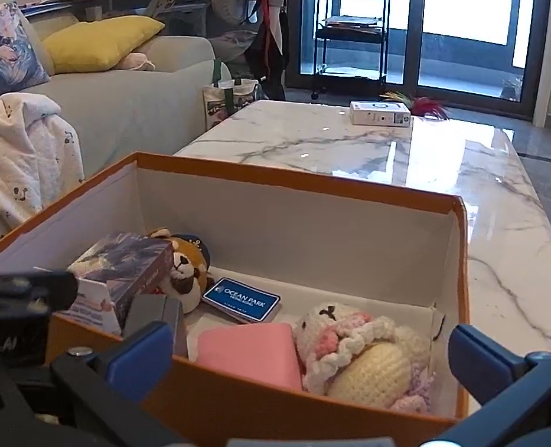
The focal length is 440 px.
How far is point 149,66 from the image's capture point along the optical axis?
147.0 cm

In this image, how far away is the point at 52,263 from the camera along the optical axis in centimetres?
31.6

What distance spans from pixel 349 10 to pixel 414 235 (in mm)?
2661

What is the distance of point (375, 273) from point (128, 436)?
0.33m

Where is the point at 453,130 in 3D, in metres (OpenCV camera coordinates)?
(0.365, -0.194, 0.851)

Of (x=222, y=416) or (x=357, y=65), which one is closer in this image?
(x=222, y=416)

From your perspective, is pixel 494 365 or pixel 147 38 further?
pixel 147 38

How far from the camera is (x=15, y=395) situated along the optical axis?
69mm

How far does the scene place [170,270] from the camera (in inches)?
13.21

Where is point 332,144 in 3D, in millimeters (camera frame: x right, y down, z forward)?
(97, -137, 757)

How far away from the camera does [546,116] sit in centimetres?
233.2

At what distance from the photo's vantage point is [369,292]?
0.38 metres

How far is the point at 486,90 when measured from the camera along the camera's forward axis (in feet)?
8.82

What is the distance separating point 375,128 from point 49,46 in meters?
1.31

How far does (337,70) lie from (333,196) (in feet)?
8.42

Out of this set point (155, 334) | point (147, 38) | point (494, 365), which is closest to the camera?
point (494, 365)

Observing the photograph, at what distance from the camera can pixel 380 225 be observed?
34.9 cm

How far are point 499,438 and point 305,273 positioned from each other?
0.34 m

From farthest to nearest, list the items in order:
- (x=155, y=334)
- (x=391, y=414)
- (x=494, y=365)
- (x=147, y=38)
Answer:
(x=147, y=38) > (x=391, y=414) > (x=155, y=334) > (x=494, y=365)

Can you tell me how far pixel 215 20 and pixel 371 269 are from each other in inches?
76.26

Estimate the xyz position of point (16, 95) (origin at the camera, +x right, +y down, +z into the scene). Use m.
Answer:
(-0.574, -0.277, 0.823)

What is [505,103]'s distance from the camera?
2.54 m
